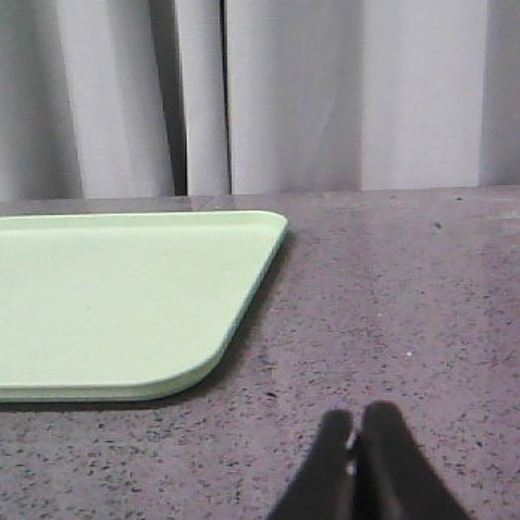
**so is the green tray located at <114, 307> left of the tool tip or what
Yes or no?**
Yes.

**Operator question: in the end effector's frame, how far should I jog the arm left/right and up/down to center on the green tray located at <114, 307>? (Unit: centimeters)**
Left 14.8 cm / down 10.7 cm.

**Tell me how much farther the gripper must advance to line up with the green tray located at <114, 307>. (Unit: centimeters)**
About 29.8 cm.

